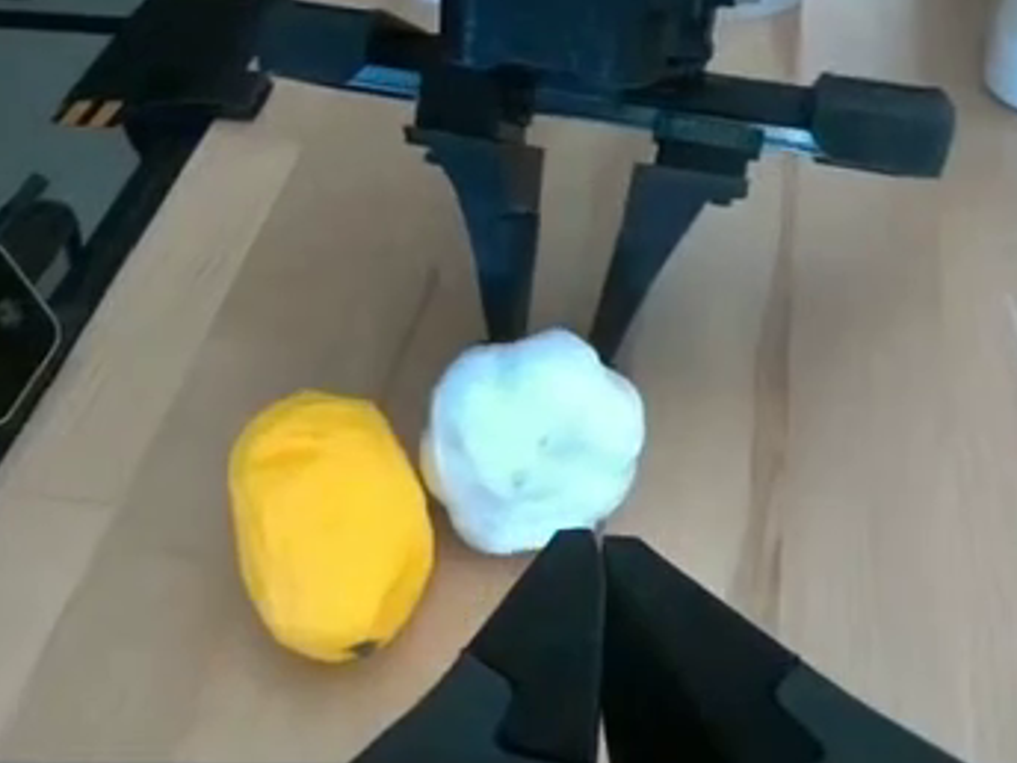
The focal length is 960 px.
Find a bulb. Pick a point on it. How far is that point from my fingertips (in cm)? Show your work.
Where the fingertips would meet: at (611, 568), depth ≈ 10.9 cm
Bulb: at (533, 439), depth ≈ 22.9 cm
Ahead = object depth - fingertip depth = 22.9 - 10.9 = 12.0 cm
Right of the fingertips ≈ -0.7 cm
Down from the fingertips ≈ -1.0 cm
Straight-line distance = √(ahead² + right² + down²) = √(12.0² + (-0.7)² + (-1.0)²) = 12.1 cm
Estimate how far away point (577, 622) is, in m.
0.081
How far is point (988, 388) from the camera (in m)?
0.281
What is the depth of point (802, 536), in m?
0.256
